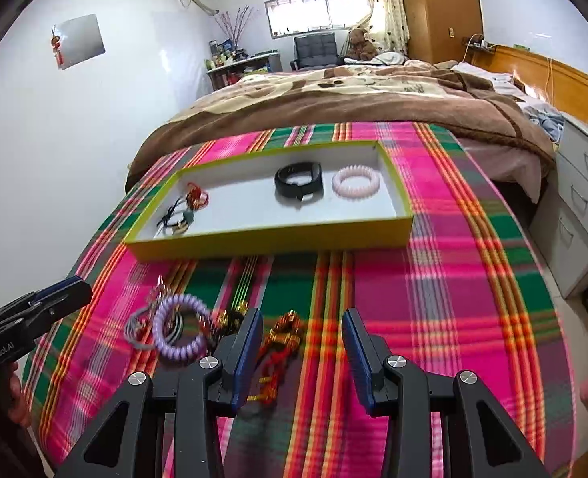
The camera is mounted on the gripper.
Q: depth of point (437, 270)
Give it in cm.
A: 17 cm
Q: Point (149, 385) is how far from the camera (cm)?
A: 6 cm
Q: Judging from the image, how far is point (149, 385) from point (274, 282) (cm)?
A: 13 cm
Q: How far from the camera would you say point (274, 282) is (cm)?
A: 19 cm
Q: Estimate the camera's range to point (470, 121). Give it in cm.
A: 56 cm
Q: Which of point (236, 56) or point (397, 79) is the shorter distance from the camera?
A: point (397, 79)
